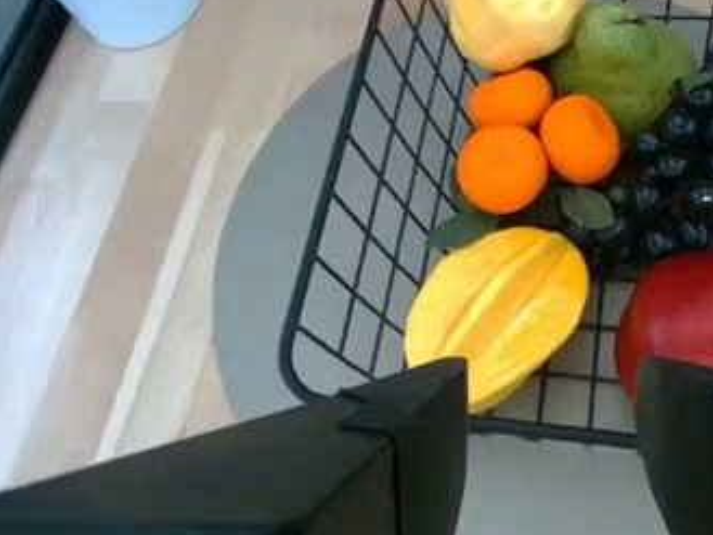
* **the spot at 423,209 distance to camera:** 414mm
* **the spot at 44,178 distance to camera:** 508mm
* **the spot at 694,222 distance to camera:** 308mm
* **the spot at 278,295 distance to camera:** 416mm
